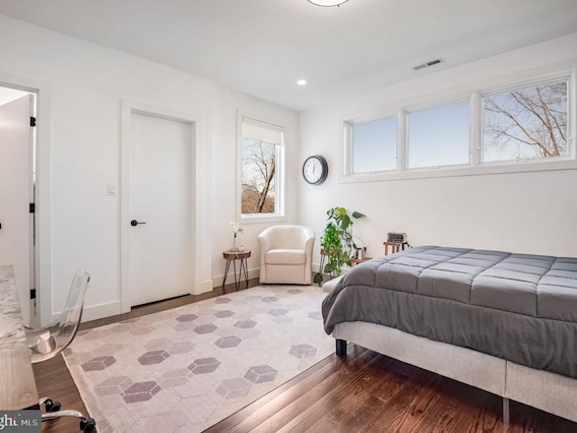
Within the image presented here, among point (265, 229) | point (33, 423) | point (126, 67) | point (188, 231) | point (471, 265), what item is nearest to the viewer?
point (33, 423)

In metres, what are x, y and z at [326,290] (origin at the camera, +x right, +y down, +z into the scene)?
(0.31, 0.60, 2.47)

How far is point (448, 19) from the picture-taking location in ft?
8.48

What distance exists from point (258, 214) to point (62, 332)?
3.46 meters

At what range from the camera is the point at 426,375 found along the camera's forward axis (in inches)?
78.9

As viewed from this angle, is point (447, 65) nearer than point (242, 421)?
No

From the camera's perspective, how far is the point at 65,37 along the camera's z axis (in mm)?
2921

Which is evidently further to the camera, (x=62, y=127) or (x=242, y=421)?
(x=62, y=127)

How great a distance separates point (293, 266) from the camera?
4.23 m

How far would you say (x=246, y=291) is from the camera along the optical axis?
402 centimetres

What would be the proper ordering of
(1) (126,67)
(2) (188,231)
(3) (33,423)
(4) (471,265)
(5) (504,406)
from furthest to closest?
(2) (188,231) > (1) (126,67) > (4) (471,265) > (5) (504,406) > (3) (33,423)

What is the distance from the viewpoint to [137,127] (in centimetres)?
350

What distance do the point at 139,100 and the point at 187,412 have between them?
3118 mm

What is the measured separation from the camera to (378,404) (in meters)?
1.72

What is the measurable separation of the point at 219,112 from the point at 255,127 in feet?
2.20

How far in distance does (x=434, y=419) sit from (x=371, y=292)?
76cm

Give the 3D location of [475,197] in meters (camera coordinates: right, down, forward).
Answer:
(2.12, -0.21, 3.37)

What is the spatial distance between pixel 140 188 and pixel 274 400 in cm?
279

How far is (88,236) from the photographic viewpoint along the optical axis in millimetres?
3097

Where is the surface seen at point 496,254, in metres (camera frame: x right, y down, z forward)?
(1.77, 0.32, 2.53)

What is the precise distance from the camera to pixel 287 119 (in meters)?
5.12

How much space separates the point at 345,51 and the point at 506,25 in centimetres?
144

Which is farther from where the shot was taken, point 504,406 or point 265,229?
point 265,229
